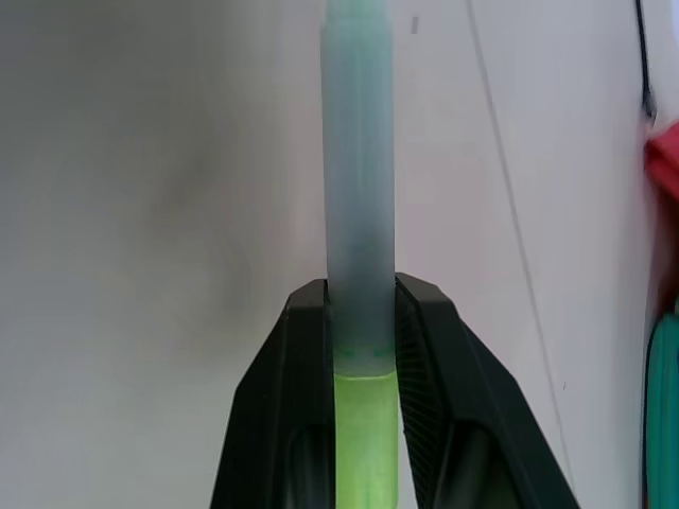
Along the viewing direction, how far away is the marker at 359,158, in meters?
0.081 meters.

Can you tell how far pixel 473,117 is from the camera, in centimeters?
18.8 centimeters.

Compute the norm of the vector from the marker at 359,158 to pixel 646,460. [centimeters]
36.2 centimeters.

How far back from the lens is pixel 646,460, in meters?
0.305 meters.

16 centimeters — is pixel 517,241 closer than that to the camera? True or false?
False.

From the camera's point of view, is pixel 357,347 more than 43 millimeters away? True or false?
True.

